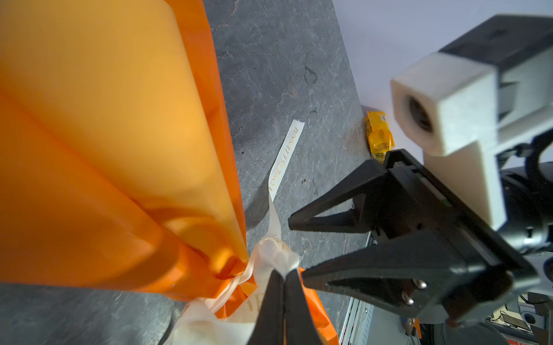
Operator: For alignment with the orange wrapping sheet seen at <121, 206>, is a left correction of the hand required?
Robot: Yep
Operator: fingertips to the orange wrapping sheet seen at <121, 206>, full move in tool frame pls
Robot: Left 66 mm, up 38 mm and forward 6 mm
